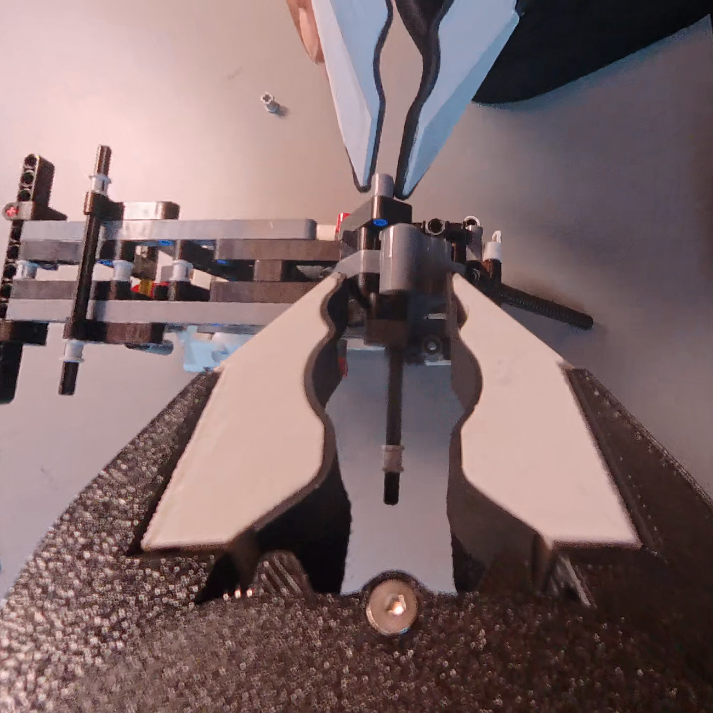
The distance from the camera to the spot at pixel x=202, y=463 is 79 mm.
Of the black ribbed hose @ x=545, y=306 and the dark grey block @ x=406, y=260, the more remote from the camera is the black ribbed hose.
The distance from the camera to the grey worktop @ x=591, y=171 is 214 mm.
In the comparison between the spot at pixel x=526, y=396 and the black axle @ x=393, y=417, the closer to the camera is the spot at pixel x=526, y=396.
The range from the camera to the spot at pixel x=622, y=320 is 205 mm.
